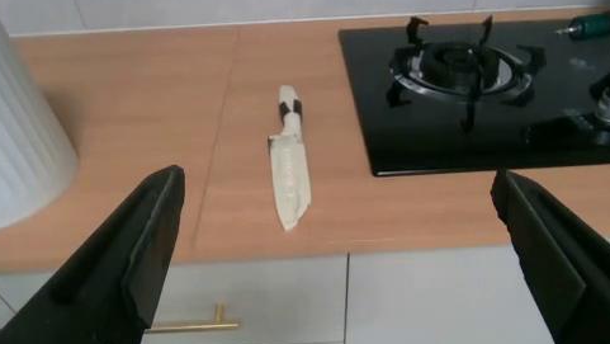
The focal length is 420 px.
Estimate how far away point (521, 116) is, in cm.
57.6
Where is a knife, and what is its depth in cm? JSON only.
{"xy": [285, 146], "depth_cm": 51.5}
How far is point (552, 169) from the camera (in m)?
0.497
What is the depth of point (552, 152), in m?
0.518
